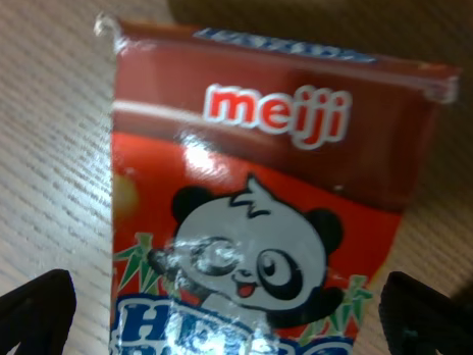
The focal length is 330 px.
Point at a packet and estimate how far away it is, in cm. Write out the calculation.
Pixel: (273, 129)
Endpoints: (114, 187), (412, 187)
Span in pixels = 412 - 114 = 298 px
Real span ≈ 5.5 cm
Depth = focal length * real span / span in pixels = 330 * 5.5 / 298 = 6.1 cm
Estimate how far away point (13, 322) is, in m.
0.070
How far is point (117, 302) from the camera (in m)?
0.070
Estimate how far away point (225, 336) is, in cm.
7.0
